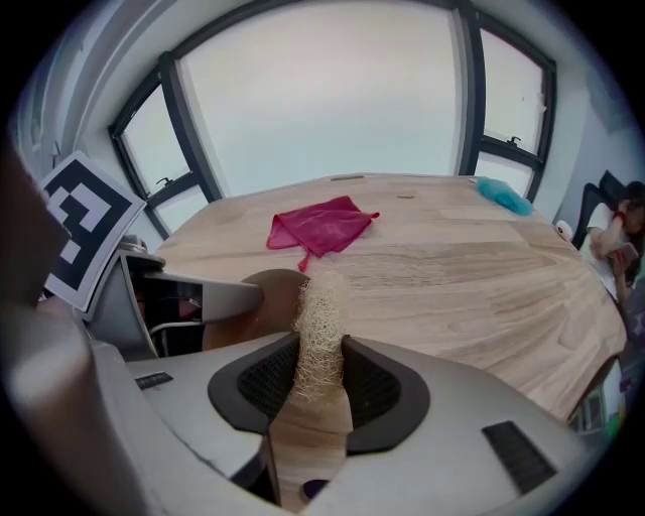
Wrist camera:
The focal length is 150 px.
Which is the more distant of the loofah at (x=320, y=308) and the spot at (x=424, y=311)?
The spot at (x=424, y=311)
Which is the more distant of the spot at (x=230, y=373) and the spot at (x=312, y=118)?
The spot at (x=312, y=118)
Which is the more distant of the spot at (x=196, y=165) and the spot at (x=410, y=333)?
The spot at (x=196, y=165)
Which is the more distant of the spot at (x=265, y=129) and the spot at (x=313, y=259)?
The spot at (x=265, y=129)
Tell me how far it is between the spot at (x=196, y=165) and the loofah at (x=320, y=308).
113 cm
The spot at (x=313, y=259) from the spot at (x=312, y=118), distance?
80 cm
